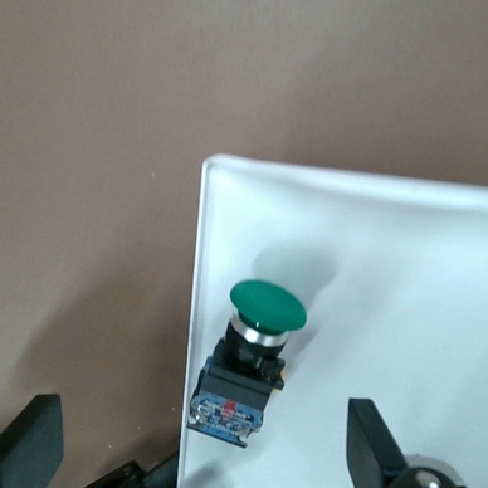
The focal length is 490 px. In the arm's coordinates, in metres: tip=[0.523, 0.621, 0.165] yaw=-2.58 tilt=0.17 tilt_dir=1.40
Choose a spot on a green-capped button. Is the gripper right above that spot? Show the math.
Green-capped button: pixel (269, 310)
Going straight down, the gripper lands at: (234, 319)
Error right in the picture ≈ 0.017 m
Error up in the picture ≈ 0.006 m
Picture right, in the arm's axes = (cos(yaw), sin(yaw)) = (cos(-2.58), sin(-2.58)) = (-0.846, -0.533)
Picture up, in the arm's axes = (-sin(yaw), cos(yaw)) = (0.533, -0.846)
Move = error right * picture right + error up * picture up = 0.017 * (-0.846, -0.533) + 0.006 * (0.533, -0.846) = (-0.011, -0.014) m
Goal = tip + move = (0.523, 0.621) + (-0.011, -0.014) = (0.512, 0.607) m
Distance to move = sqrt((-0.011)^2 + (-0.014)^2) = 0.018 m
Lined up (within 0.02 m)? 0.018 < 0.02, so yes
